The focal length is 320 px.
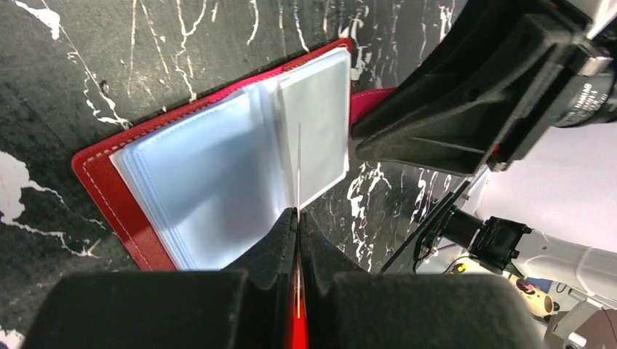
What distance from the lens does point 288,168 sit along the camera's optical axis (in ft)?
0.62

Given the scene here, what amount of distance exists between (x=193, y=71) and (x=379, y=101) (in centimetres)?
14.4

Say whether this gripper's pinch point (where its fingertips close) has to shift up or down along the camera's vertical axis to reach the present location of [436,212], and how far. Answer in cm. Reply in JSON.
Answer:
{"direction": "down", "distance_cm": 4.5}

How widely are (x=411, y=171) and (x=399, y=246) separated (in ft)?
0.50

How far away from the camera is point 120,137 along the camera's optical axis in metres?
0.12

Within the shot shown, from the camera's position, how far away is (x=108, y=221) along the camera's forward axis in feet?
0.42

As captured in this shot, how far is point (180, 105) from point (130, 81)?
22 mm

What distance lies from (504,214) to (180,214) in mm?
908

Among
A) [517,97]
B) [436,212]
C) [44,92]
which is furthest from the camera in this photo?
[436,212]

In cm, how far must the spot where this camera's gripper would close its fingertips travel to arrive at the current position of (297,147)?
5.1

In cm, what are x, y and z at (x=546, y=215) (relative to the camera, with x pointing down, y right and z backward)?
(9.1, 58.7, -74.8)

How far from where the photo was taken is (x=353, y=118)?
0.739 ft

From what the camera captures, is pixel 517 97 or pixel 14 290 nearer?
pixel 14 290

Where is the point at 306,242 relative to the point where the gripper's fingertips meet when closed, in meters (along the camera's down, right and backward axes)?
(0.003, 0.004, 0.050)

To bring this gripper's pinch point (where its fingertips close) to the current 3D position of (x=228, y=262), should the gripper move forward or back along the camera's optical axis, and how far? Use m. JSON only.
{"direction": "forward", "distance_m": 0.033}

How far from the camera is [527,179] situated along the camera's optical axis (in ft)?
2.42

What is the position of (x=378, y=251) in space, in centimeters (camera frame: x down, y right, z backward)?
(9.7, 9.9, -41.0)

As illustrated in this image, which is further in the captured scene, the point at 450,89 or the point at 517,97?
the point at 450,89

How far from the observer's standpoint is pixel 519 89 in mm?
165

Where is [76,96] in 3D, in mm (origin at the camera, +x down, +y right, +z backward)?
(-28, -77, -106)

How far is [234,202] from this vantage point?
0.17 meters

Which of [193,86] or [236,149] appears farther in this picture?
[236,149]

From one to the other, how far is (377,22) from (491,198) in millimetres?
788

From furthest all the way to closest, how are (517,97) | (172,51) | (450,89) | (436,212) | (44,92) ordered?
(436,212), (450,89), (517,97), (172,51), (44,92)

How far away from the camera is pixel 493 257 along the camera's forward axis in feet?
1.70

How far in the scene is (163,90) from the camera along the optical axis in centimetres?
12.6

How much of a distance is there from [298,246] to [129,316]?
7.2 centimetres
